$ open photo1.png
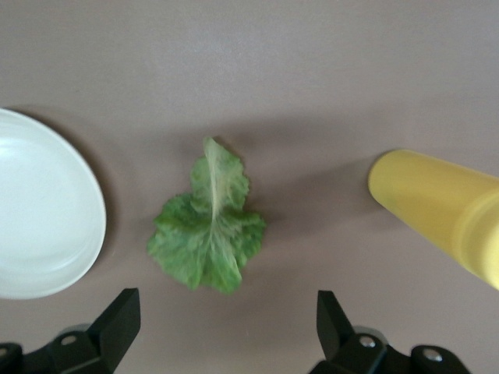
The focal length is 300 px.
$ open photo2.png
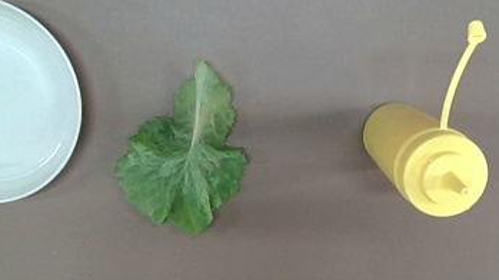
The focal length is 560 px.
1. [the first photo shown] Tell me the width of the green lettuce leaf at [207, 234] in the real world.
Around 4.3 inches
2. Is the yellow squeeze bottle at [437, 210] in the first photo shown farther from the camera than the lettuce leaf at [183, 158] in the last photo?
No
